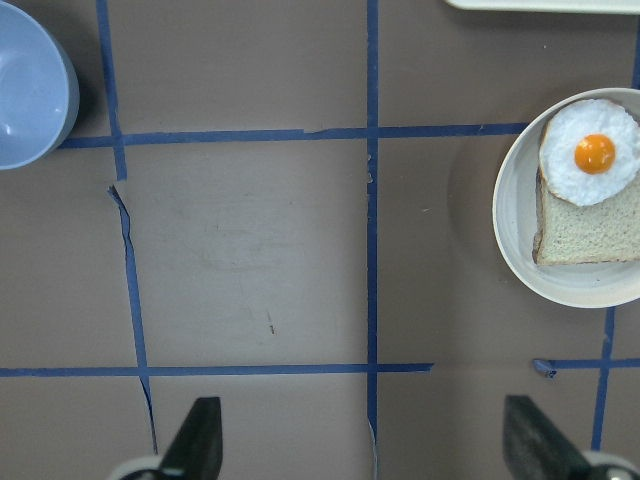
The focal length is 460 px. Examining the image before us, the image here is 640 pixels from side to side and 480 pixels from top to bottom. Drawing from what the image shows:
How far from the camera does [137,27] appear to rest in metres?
0.423

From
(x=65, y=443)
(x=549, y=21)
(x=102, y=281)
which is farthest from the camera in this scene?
(x=65, y=443)

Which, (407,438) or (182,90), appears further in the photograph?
(407,438)

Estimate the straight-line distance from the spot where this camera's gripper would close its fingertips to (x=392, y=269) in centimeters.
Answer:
31.1

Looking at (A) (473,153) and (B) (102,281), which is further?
(B) (102,281)

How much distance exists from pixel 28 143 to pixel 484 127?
428 millimetres

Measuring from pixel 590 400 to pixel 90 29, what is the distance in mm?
621

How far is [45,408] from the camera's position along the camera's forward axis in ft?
1.664

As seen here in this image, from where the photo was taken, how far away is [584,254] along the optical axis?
0.438 metres

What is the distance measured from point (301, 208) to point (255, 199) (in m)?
0.046

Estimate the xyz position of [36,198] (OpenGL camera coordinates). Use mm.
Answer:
(-286, 40, -458)

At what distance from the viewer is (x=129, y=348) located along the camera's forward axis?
0.490 metres

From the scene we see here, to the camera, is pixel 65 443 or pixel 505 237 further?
pixel 65 443

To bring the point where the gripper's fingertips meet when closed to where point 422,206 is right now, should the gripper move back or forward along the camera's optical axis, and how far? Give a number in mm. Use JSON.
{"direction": "forward", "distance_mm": 290}

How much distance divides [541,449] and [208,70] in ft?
1.342

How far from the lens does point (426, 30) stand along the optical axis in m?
0.418

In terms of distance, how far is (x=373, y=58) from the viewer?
424 mm

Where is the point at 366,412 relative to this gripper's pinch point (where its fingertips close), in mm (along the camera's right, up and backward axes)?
(33, -128, -338)

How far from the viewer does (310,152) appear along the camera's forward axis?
0.443 m

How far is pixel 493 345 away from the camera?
1.572 ft

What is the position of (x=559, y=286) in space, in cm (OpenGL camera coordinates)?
(23.0, -4.6, -45.3)

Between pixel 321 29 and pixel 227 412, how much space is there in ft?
1.316

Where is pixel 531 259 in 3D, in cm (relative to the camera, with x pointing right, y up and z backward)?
(20.1, -2.0, -44.8)

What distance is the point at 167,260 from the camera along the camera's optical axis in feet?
1.537

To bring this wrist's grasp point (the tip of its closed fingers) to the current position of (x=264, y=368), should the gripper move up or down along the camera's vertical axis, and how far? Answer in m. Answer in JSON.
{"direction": "down", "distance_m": 0.079}

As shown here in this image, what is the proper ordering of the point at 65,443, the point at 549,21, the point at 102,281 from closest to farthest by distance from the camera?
the point at 549,21, the point at 102,281, the point at 65,443

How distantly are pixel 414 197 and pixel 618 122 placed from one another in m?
0.188
